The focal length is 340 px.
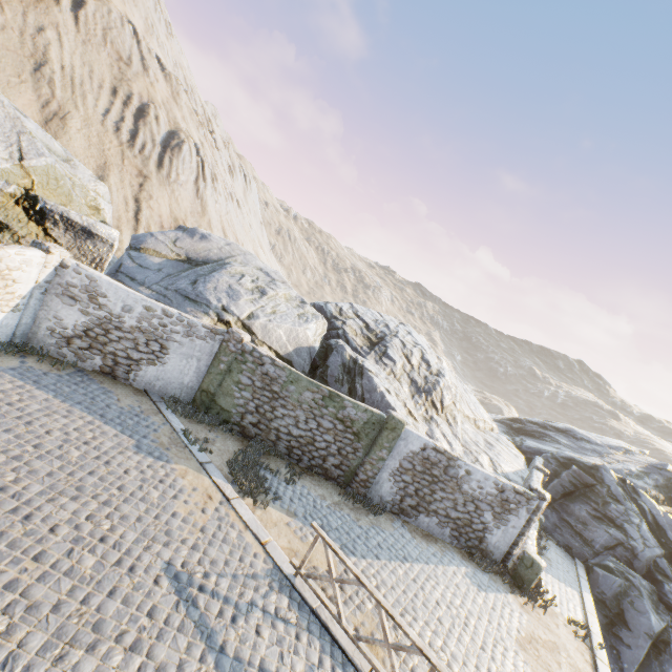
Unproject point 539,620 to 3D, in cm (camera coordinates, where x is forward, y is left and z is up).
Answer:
(1055, -638, -892)

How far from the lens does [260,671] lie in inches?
213

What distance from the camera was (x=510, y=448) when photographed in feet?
73.8

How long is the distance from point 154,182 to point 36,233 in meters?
24.6

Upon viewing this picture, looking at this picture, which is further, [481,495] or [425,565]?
[481,495]

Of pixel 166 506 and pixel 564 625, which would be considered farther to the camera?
pixel 564 625

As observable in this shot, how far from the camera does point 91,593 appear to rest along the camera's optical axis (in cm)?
524

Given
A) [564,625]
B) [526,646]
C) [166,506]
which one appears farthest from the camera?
[564,625]

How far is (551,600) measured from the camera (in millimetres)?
11539

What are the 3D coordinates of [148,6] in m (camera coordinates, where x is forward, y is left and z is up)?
(50.25, 28.03, 49.23)

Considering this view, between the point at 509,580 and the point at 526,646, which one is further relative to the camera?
the point at 509,580

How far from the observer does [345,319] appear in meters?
20.7

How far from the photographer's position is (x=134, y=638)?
16.3 feet

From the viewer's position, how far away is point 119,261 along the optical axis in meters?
13.4

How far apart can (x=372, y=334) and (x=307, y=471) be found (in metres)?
11.3

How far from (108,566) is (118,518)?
1059 mm

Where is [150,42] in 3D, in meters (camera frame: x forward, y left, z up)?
(45.75, 25.23, 39.96)

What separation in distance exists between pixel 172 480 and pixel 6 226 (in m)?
9.29

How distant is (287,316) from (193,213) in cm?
2570

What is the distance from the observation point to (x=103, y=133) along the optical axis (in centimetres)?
2903

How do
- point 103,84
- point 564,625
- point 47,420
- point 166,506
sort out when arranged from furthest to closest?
1. point 103,84
2. point 564,625
3. point 47,420
4. point 166,506

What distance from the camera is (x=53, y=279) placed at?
33.5 feet

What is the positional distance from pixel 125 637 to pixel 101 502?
269 centimetres
